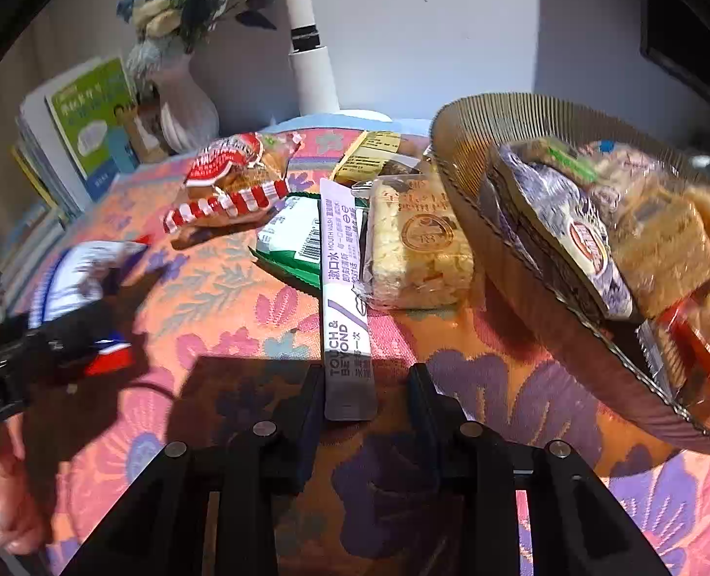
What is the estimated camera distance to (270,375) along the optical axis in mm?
136

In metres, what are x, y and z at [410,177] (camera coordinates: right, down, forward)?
(0.033, -0.066, 0.169)

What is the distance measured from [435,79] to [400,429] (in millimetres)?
379

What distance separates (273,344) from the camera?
0.483ft

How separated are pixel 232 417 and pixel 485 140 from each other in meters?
0.216

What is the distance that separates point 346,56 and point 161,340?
378mm

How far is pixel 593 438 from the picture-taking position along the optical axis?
85 mm

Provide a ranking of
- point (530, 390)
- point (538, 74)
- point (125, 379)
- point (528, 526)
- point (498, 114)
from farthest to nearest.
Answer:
1. point (538, 74)
2. point (498, 114)
3. point (125, 379)
4. point (530, 390)
5. point (528, 526)

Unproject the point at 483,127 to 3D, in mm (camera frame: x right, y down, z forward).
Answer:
(83, -106, 165)

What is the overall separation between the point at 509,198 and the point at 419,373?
3.26 inches

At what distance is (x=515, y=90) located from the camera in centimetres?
27.3

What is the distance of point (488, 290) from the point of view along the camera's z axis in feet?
0.472

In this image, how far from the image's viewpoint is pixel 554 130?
179 mm

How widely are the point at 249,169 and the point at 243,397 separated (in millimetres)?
146

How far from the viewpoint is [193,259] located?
0.664ft

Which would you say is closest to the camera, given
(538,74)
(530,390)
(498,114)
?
(530,390)

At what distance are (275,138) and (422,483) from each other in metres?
0.268

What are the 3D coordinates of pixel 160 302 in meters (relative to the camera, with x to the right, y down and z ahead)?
(-0.137, 0.009, 0.179)

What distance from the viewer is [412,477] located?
0.096 meters

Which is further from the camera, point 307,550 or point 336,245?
point 336,245

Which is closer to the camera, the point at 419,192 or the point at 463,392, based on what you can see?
the point at 463,392

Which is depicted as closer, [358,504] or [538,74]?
[358,504]

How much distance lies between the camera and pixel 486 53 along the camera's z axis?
250 millimetres
